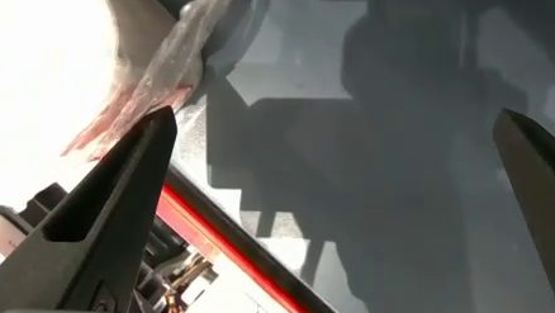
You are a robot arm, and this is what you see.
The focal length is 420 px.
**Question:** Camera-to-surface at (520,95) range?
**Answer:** Approx. 15.5 cm.

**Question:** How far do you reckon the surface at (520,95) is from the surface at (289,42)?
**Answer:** Approx. 9.3 cm.

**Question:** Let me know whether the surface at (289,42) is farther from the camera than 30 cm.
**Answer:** No.

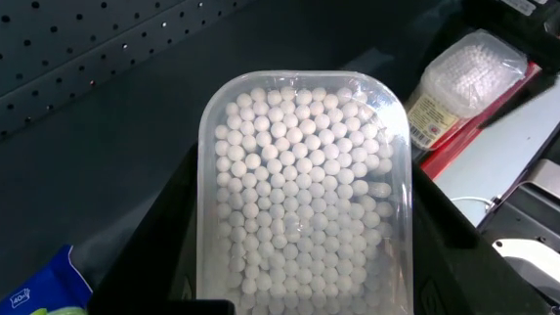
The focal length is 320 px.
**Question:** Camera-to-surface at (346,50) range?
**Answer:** Approx. 40.2 cm.

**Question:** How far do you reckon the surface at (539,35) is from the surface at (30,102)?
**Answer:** Approx. 45.0 cm.

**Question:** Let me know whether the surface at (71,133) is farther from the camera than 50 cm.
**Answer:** No.

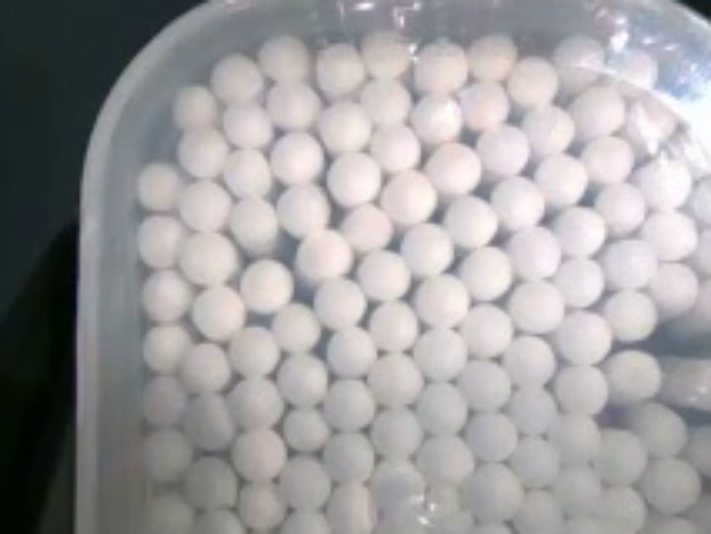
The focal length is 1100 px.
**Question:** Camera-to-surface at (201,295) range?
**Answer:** Approx. 10.2 cm.

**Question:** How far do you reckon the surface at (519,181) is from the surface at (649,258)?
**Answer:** Approx. 1.4 cm.

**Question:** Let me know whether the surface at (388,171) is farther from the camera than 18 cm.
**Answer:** No.

